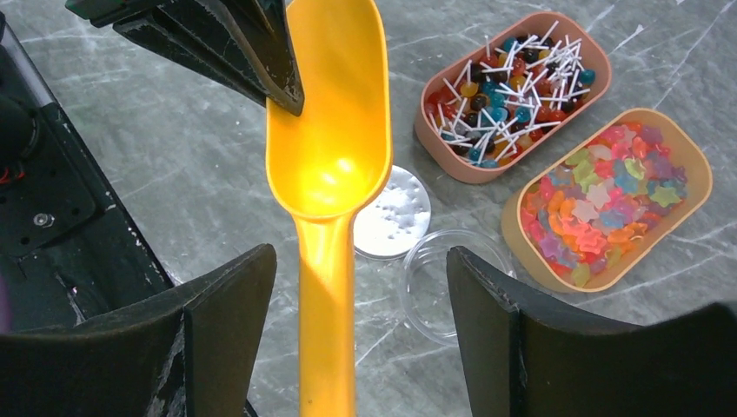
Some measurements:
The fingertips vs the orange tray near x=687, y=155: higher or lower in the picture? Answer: Lower
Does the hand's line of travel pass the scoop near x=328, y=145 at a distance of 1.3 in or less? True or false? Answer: True
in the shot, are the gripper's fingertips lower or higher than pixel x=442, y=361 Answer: Higher
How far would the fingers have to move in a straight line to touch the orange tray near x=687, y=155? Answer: 35.2 cm
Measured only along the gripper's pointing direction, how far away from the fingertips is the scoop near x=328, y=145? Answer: 6.9 cm
